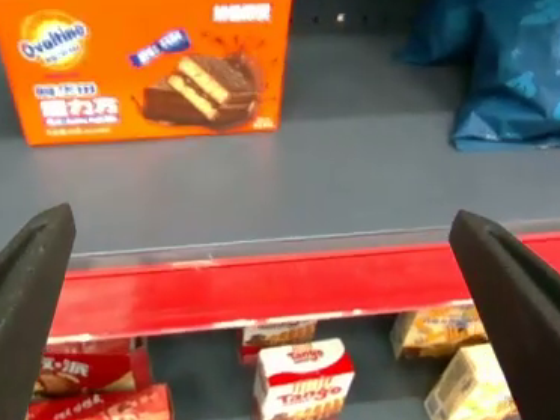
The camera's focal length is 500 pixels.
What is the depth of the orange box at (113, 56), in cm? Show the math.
Actual size ≈ 17.9 cm
Endpoints: (2, 56), (285, 56)
Size in the image = 285 − 2 = 283 px
Distance = focal length × actual size / size in the image = 500 × 17.9 / 283 = 31.6 cm
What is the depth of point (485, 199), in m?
0.316
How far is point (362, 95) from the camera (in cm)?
42.0
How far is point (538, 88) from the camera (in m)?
0.339
